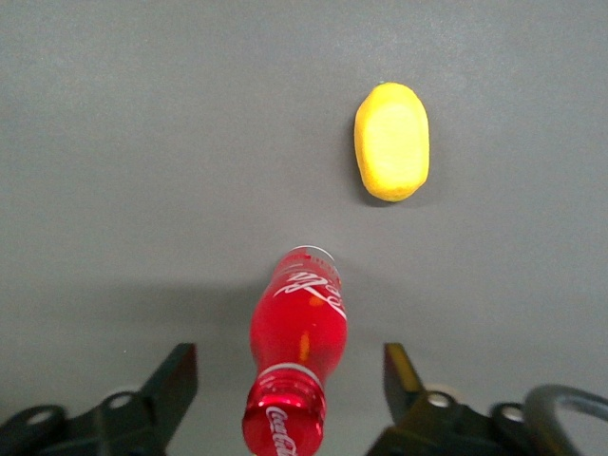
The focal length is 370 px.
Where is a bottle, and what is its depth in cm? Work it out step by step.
Location: (298, 322)
Endpoints: (250, 348), (341, 355)
Size in the image = √((341 − 250)² + (355 − 348)²) = 91 px
Real size ≈ 4.3 cm
Distance = focal length × real size / size in the image = 370 × 4.3 / 91 = 17.5 cm
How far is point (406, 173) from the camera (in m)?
0.250
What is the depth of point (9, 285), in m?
0.305
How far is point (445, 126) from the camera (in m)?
0.282
